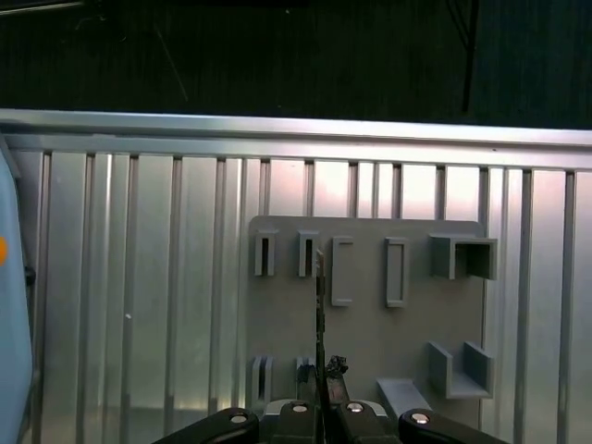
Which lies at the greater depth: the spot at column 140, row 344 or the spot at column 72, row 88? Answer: spot at column 72, row 88
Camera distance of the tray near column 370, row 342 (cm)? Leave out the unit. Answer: 32.1
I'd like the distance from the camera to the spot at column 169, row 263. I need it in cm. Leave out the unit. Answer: 32.7
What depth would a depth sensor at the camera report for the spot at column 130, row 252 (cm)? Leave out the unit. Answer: 32.8
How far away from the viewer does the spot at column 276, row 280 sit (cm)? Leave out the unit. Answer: 32.2
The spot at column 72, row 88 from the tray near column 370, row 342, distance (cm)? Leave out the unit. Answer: 122.0
